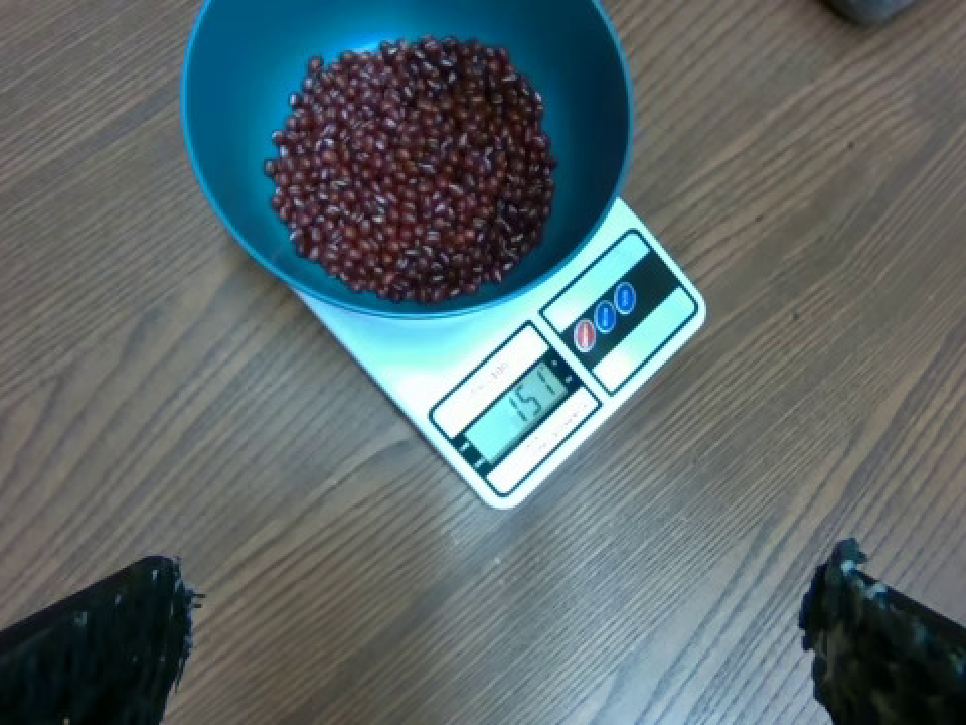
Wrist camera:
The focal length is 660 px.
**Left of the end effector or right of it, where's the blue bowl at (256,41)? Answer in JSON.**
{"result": "left"}

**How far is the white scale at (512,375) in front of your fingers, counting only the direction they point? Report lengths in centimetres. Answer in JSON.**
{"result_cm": 20.9}

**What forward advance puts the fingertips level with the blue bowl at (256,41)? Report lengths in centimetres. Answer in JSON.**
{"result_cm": 22.4}

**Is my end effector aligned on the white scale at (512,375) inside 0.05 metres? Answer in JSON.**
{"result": false}

